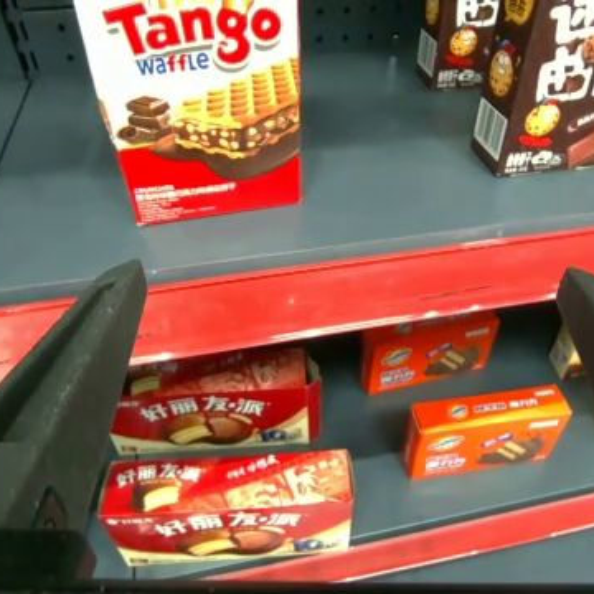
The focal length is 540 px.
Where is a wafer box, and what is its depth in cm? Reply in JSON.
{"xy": [205, 99], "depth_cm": 28.4}
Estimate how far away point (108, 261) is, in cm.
28.7
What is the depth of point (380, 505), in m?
0.590
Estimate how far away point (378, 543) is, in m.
0.566
